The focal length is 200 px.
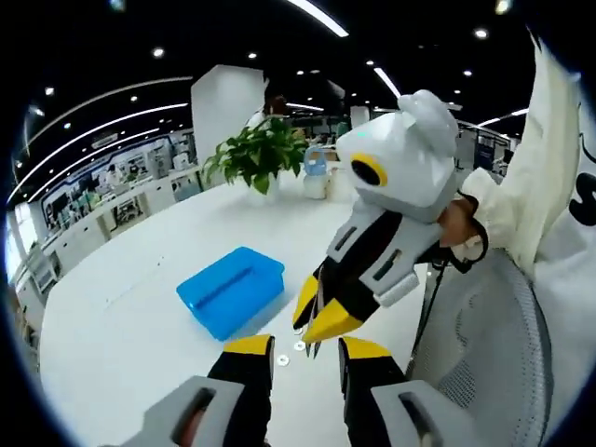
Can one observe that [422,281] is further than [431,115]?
Yes

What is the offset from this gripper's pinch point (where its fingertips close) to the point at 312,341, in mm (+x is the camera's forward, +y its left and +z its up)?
(20, 0, -19)

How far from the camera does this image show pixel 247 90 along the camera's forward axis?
228.9 centimetres

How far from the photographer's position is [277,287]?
0.330 metres

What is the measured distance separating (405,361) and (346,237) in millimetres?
203

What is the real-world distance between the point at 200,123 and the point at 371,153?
10.773 ft

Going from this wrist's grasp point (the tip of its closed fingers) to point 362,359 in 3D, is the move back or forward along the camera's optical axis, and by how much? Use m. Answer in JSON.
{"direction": "back", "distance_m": 0.040}

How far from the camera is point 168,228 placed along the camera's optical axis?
0.617 metres

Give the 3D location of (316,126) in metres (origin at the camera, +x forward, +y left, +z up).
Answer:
(4.511, -0.216, 2.960)

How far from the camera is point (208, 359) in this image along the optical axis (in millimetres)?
220

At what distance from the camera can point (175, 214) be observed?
74.0 cm

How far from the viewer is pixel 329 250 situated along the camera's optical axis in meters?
0.167

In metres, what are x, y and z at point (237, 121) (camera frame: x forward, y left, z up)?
(2.319, 1.019, 1.698)

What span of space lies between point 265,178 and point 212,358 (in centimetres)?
54.5

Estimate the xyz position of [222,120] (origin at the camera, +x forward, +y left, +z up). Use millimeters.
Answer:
(2189, 1201, 1667)

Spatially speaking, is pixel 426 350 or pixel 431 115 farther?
pixel 426 350

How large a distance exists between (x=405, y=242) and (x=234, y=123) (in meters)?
2.958

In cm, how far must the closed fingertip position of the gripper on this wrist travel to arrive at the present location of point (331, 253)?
6.9

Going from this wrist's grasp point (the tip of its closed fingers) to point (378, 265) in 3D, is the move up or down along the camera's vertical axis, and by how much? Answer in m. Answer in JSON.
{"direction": "up", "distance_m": 0.041}

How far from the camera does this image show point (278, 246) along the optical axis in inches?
18.69

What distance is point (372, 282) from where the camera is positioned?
0.399 ft

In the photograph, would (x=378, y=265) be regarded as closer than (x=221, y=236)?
Yes

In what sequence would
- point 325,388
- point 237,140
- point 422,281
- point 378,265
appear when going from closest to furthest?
point 378,265, point 325,388, point 422,281, point 237,140

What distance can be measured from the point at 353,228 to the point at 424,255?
0.066m

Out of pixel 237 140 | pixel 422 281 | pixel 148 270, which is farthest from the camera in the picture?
pixel 237 140

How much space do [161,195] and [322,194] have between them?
2.292 metres

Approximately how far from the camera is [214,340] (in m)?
0.251
